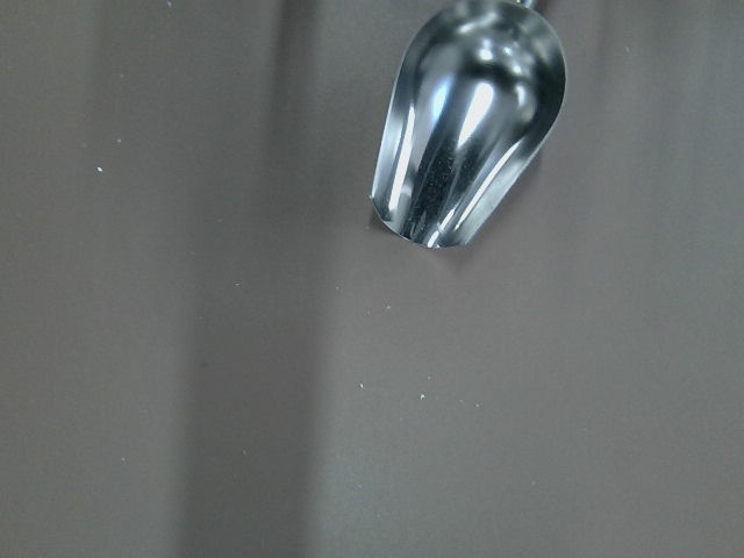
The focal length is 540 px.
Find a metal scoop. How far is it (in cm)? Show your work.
Pixel: (479, 87)
Edge pixels: (392, 95), (540, 144)
Apparent size = √((540 - 392)² + (144 - 95)²) = 156 px
Physical size ≈ 9.3 cm
Depth = focal length · physical size / apparent size = 540 · 9.3 / 156 = 32.2 cm
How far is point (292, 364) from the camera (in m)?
0.36
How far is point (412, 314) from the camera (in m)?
0.35
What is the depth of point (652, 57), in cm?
34.3
